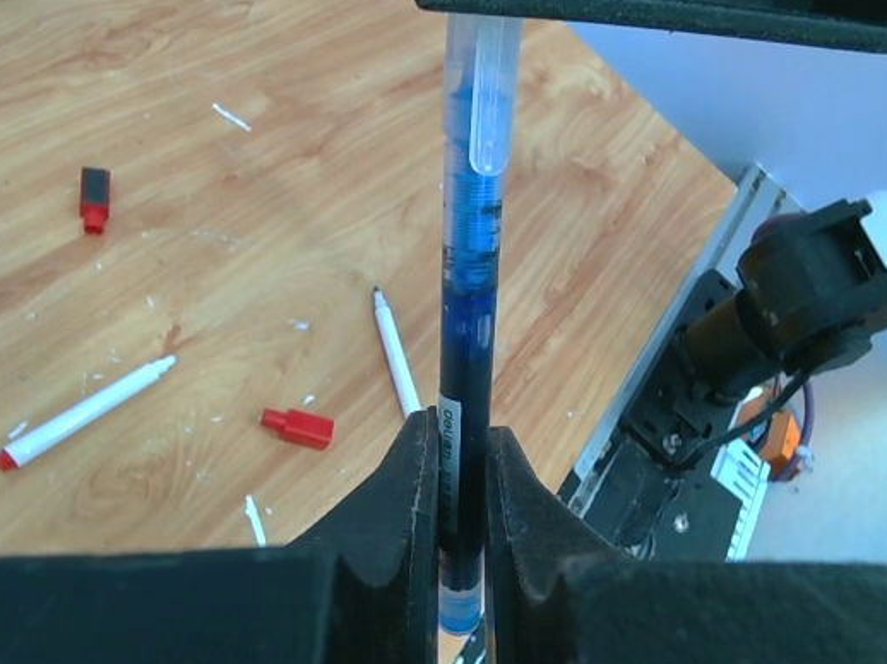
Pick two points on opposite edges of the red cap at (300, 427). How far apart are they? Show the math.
True size ~ 3.4 cm
Opposite edges: (263, 418), (333, 435)
Size in the image = sqrt((333 - 263)**2 + (435 - 418)**2) = 72 px
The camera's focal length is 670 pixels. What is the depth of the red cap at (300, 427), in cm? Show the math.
Distance = focal length * true size / size in the image = 670 * 3.4 / 72 = 31.6 cm
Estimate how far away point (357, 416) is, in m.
0.350
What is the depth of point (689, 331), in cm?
47.7
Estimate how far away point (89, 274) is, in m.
0.318
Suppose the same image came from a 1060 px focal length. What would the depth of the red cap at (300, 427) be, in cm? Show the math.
Distance = focal length * true size / size in the image = 1060 * 3.4 / 72 = 50.1 cm
